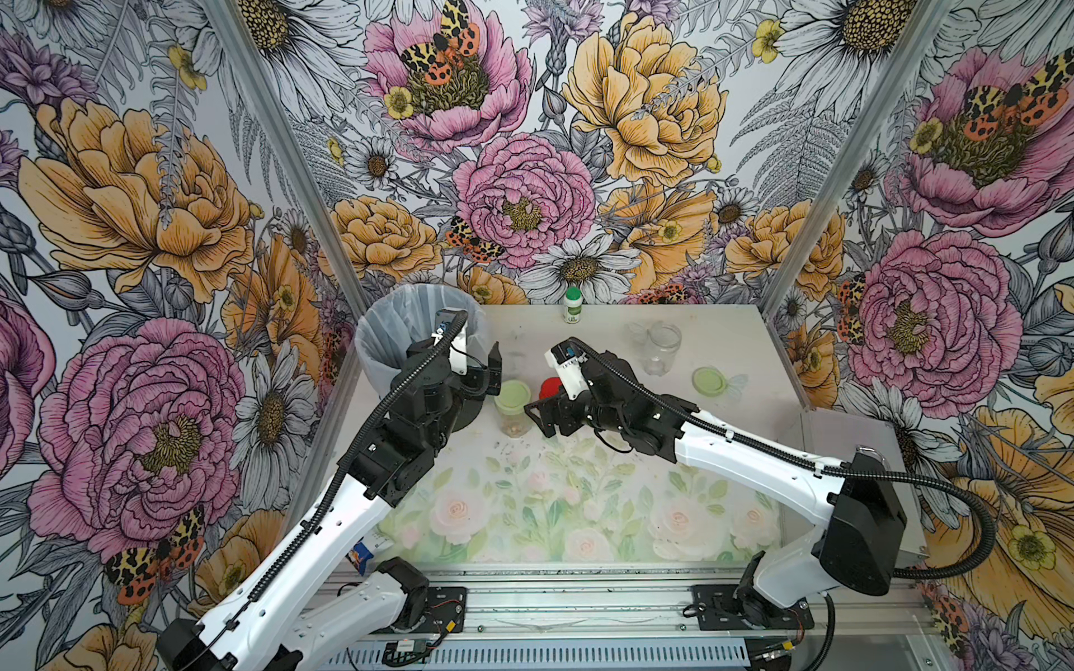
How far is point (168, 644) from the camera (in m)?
0.380
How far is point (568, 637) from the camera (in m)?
0.737
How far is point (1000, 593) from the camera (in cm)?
64.1
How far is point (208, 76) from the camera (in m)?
0.707
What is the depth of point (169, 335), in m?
0.631
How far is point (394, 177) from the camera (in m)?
0.969
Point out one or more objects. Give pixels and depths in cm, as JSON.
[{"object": "blue white small packet", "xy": [358, 554], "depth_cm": 78.6}, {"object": "small green-cap white bottle", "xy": [572, 312], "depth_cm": 116.7}]
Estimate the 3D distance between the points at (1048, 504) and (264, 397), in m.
1.275
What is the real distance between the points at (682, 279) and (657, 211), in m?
0.241
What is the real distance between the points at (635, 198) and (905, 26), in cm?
54.4
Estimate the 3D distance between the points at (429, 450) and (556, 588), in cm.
45.9
